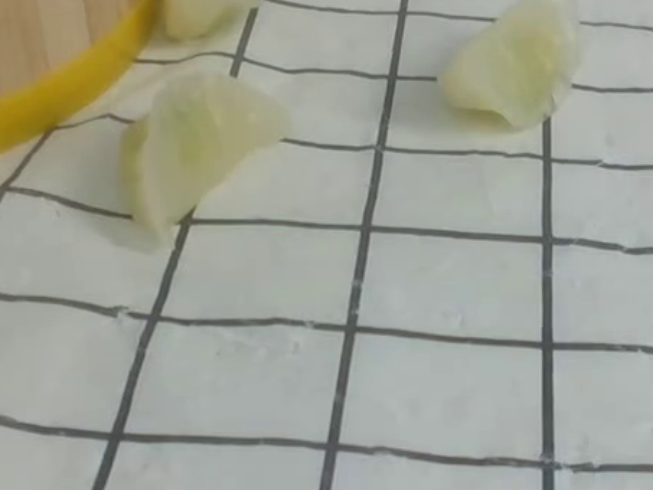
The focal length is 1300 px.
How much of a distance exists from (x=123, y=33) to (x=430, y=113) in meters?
0.10

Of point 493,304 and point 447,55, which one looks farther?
point 447,55

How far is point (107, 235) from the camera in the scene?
349mm

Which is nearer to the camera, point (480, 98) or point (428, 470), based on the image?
point (428, 470)

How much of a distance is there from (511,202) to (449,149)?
3.0 centimetres

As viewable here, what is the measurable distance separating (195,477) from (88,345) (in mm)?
52

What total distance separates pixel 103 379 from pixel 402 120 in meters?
0.13

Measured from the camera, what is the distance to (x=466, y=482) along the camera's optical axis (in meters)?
0.28

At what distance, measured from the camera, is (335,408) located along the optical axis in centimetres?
29.7

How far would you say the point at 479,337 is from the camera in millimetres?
315

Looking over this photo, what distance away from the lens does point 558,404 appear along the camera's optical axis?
0.30m

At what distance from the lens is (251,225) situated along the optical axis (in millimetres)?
351

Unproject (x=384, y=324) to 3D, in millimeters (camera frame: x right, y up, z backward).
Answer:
(14, -20, -319)

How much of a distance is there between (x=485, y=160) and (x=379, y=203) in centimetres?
3.6

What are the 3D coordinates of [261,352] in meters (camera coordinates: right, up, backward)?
(-0.015, -0.026, -0.312)

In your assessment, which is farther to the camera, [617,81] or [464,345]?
[617,81]

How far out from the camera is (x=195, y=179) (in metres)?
0.36

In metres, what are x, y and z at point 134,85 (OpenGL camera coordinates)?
(-0.058, 0.048, -0.405)

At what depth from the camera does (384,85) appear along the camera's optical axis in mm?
404

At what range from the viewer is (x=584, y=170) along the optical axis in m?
0.37

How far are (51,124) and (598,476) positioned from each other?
19.4 cm
